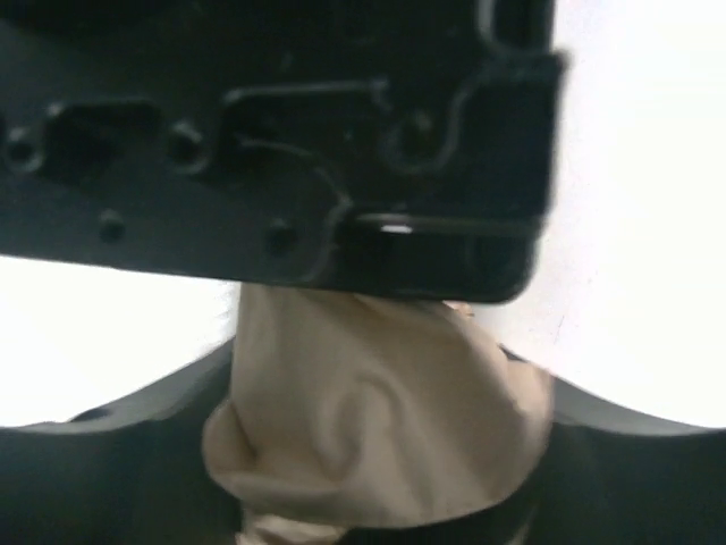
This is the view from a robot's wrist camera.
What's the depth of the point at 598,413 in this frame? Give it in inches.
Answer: It's 2.9 in away.
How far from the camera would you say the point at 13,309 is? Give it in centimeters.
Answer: 14.2 cm or so.
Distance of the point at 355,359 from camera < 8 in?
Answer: Yep.
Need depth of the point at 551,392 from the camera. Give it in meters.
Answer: Estimated at 0.086 m.
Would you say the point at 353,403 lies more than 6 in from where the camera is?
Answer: Nope.
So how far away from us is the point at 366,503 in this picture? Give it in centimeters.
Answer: Maybe 8.0 cm.
